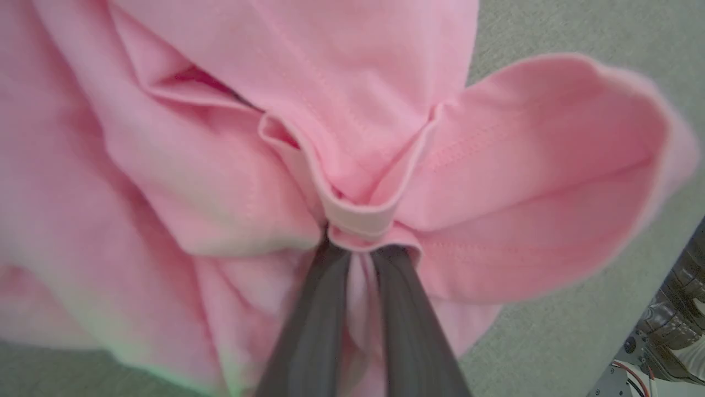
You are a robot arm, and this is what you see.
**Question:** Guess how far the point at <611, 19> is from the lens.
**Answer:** 149 millimetres

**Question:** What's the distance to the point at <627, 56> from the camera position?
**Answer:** 148 millimetres

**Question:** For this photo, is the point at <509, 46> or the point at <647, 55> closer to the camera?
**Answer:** the point at <509, 46>

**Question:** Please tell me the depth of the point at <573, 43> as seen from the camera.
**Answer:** 140 millimetres

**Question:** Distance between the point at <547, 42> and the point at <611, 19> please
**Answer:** 57 millimetres

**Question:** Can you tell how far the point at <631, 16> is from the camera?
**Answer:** 153 millimetres

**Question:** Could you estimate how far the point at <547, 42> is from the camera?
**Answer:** 136 millimetres

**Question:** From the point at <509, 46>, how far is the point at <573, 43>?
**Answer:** 44 millimetres

